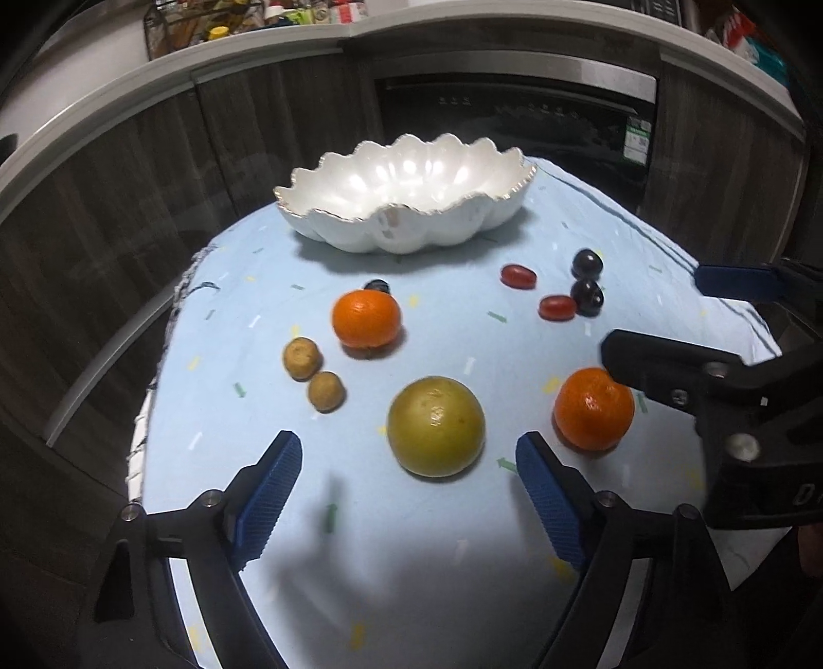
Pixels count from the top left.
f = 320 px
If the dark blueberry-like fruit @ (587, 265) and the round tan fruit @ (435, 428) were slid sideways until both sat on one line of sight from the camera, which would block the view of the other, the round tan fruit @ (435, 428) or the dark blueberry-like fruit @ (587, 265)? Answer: the round tan fruit
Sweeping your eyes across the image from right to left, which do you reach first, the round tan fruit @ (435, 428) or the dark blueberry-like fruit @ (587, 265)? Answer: the dark blueberry-like fruit
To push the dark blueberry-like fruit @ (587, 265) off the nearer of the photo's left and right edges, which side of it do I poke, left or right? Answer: left
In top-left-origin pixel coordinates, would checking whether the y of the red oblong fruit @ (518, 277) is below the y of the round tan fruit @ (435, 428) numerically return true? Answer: yes
